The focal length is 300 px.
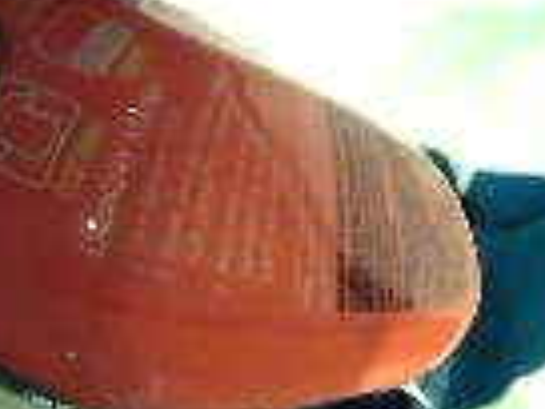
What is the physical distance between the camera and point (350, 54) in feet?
1.058

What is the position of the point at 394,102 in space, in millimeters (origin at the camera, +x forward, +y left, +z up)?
(309, -126, 116)

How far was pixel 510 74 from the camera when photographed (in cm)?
25.1

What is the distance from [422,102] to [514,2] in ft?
0.587

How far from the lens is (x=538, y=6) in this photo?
219 mm

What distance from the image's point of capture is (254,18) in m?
0.366

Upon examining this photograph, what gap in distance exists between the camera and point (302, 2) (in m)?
0.338

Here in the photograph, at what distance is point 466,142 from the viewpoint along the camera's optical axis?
281 mm

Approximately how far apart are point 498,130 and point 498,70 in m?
0.074

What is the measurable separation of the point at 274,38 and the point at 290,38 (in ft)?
0.069

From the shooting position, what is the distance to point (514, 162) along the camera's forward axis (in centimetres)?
26.1

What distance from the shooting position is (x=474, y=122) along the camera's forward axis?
27.5 centimetres

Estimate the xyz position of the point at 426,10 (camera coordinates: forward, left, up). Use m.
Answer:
(0.281, -0.151, 0.231)

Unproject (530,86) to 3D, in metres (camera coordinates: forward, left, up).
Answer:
(0.242, -0.278, 0.148)

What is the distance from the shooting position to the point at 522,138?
0.254 m
